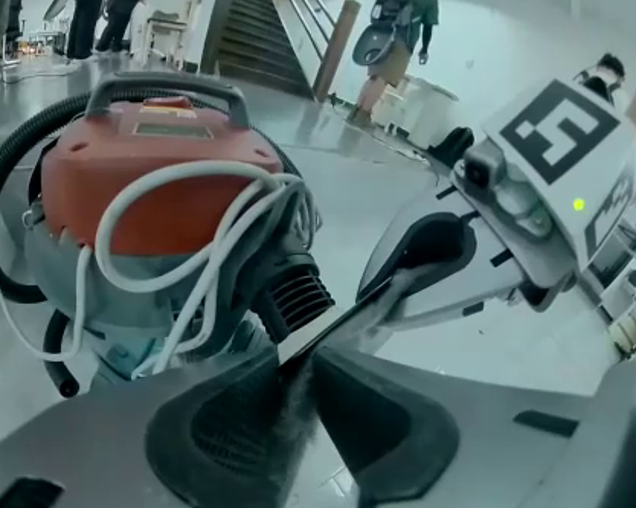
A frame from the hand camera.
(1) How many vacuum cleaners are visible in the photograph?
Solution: There is one vacuum cleaner visible.
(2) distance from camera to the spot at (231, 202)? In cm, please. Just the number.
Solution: 13.5
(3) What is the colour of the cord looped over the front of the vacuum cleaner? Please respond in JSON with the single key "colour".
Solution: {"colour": "white"}
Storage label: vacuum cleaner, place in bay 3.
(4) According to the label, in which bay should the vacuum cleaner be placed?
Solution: Bay 3.
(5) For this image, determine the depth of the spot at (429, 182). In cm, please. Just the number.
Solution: 116.4
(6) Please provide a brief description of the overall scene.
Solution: The photograph shows an indoor space with a shiny floor, where a vacuum cleaner with a coiled cord and a hose stands close to the camera. Dark gripper fingers extend into the foreground, and a second device bearing black-and-white square markers is on the right. People and a flight of stairs are visible in the background.
